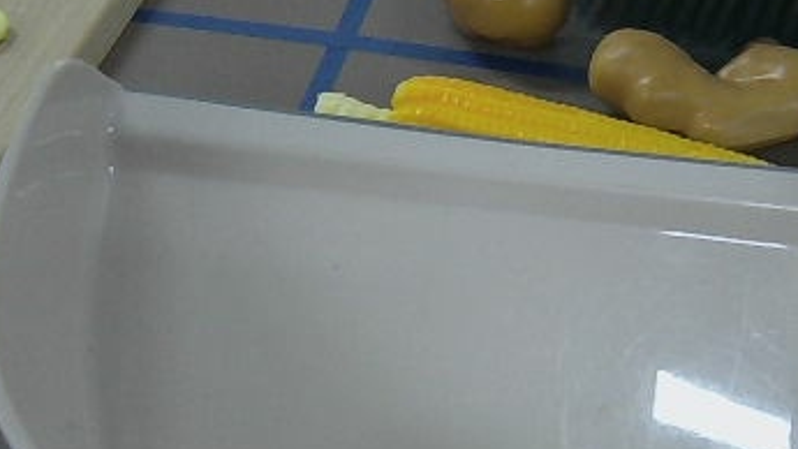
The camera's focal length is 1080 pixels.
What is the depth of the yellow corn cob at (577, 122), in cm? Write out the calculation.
Actual span ≈ 11.8 cm
Edge pixels: (395, 95), (701, 141)
Apparent span = sqrt((701 - 395)^2 + (141 - 95)^2) = 309 px
Distance = focal length * actual span / apparent span = 1080 * 11.8 / 309 = 41.2 cm
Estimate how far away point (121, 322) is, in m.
0.244
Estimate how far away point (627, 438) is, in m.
0.245
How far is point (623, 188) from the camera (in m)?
0.268
